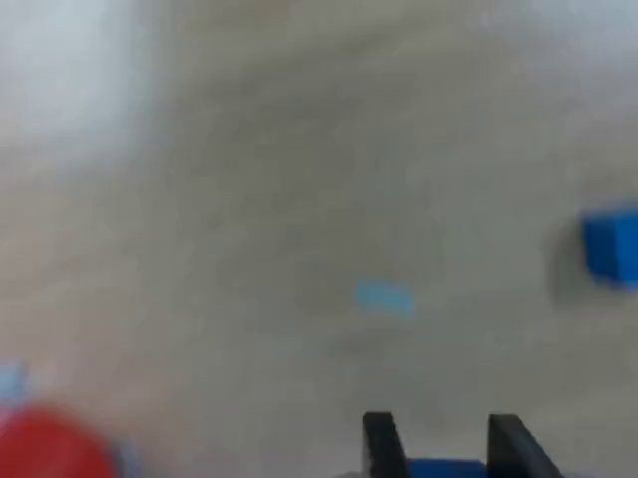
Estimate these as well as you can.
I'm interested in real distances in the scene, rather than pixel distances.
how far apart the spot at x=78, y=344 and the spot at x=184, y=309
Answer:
Approximately 4.4cm.
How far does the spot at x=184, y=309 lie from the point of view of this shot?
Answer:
Close to 23.8cm.
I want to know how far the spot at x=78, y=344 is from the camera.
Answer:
Close to 23.9cm.
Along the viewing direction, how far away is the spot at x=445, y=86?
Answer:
Somewhere near 22.4cm.
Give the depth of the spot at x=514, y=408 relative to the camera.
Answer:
Somewhere near 25.2cm.
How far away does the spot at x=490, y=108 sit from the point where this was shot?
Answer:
Looks like 22.7cm.
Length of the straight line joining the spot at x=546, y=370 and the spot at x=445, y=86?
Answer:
Best guess: 12.1cm.
